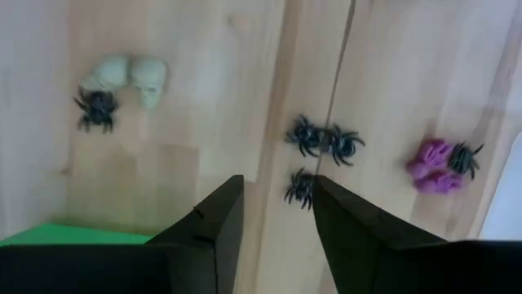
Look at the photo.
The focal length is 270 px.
Operator: Of the two sideways gaps around the tiny black spider at (x=462, y=163), is the gap to the left border the smaller one?
Robot: No
Operator: If x runs from the photo's left edge rightward, is the tiny black spider at (x=462, y=163)'s x minus the pale skull at (x=149, y=66)'s x positive?
Robot: Yes
Operator: If you cropped rows off the bottom of the photo one at a time, which of the tiny black spider at (x=462, y=163) or the pale skull at (x=149, y=66) would disappear first?
Robot: The tiny black spider
